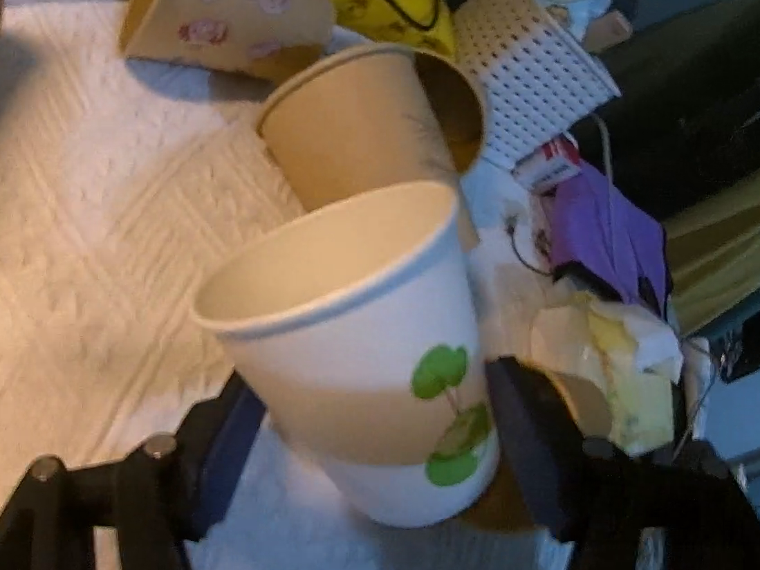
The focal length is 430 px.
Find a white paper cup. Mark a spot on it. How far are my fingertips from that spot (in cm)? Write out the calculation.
Where the fingertips would meet: pixel (375, 369), depth ≈ 13.1 cm
White paper cup: pixel (346, 317), depth ≈ 7.2 cm
Forward = object depth - fingertip depth = 7.2 - 13.1 = -5.9 cm
Right of the fingertips ≈ -0.5 cm
Down from the fingertips ≈ -2.5 cm
Total distance = sqrt(forward^2 + right^2 + down^2) = sqrt((-5.9)^2 + (-0.5)^2 + (-2.5)^2) = 6.4 cm
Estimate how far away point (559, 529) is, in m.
0.062
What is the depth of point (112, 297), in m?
0.113
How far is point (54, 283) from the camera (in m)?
0.102
